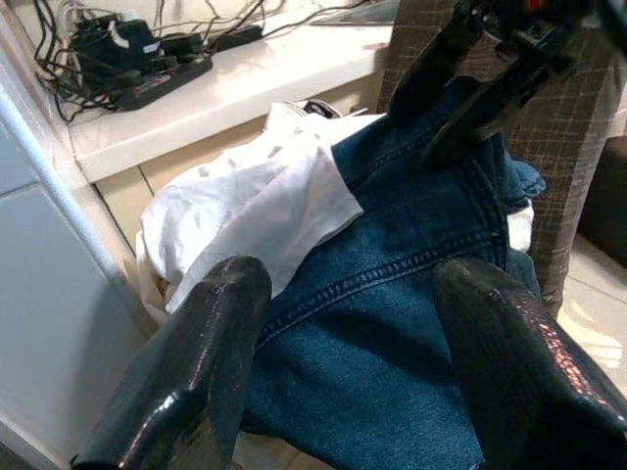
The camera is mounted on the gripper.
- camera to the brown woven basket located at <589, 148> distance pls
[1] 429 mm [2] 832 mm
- 1
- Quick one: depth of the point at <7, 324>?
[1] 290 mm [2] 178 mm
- 1
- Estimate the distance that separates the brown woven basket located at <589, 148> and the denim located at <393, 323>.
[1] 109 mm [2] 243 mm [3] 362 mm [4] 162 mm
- 3
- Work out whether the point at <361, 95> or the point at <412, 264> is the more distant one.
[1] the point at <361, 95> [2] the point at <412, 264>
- 1
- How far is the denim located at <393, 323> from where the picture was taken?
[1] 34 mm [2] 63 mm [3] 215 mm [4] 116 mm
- 3
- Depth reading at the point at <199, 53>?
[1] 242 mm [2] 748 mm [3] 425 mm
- 2
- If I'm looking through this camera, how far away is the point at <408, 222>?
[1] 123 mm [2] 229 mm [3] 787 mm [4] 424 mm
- 2
